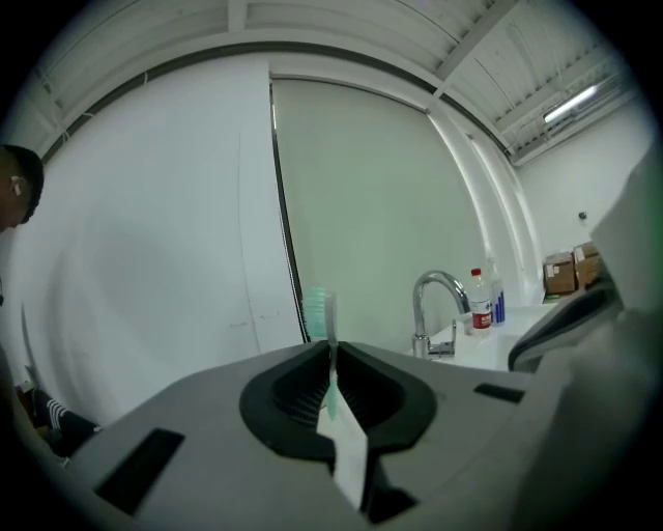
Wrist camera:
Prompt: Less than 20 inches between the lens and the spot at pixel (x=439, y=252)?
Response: Nope

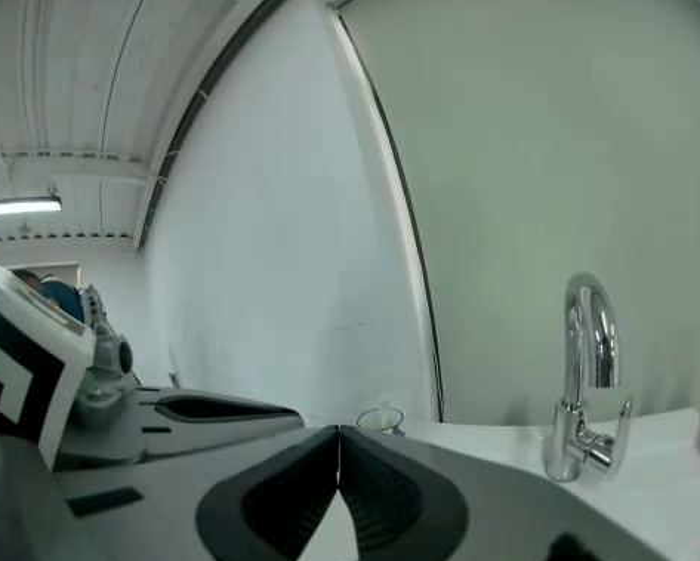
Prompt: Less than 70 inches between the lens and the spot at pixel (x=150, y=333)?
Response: Nope

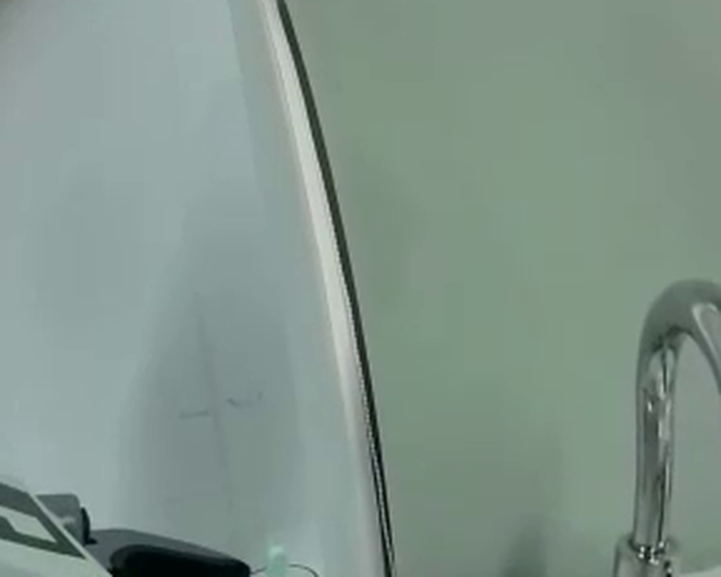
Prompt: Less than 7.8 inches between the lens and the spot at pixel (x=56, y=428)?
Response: Nope

